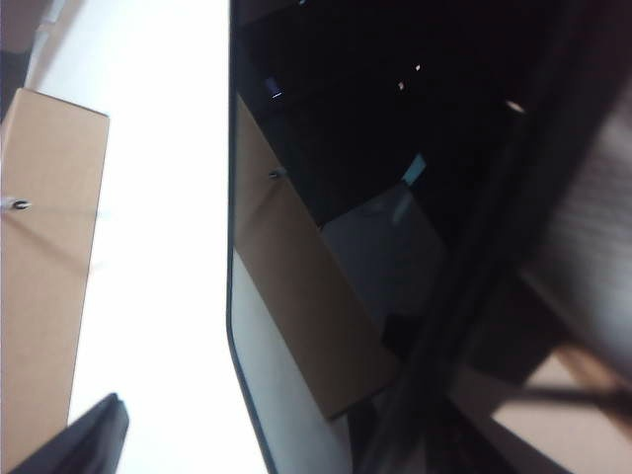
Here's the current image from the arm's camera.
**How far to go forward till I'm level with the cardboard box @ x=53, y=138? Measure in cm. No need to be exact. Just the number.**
27

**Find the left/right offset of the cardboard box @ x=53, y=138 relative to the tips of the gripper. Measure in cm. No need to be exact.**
left: 20

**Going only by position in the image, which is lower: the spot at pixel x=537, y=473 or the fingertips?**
the spot at pixel x=537, y=473

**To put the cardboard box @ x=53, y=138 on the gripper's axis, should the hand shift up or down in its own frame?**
down

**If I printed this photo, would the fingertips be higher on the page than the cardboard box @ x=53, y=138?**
no

